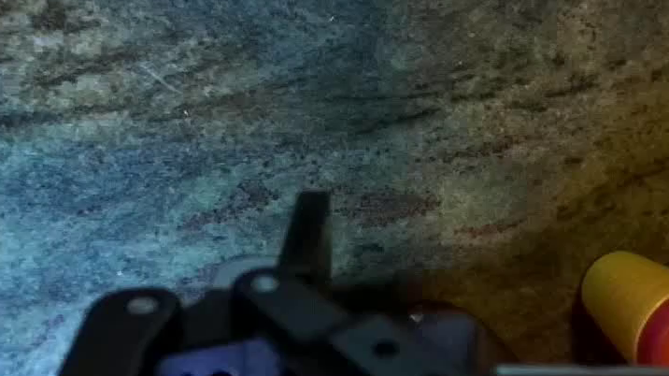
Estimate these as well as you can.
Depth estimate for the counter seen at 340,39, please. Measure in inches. 16.5 in
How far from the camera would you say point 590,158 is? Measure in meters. 0.483 m
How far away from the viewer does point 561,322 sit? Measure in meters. 0.522 m
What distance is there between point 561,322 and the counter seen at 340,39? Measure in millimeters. 278 mm
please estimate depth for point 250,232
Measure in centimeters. 44.7 cm
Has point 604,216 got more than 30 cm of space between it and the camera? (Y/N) Y
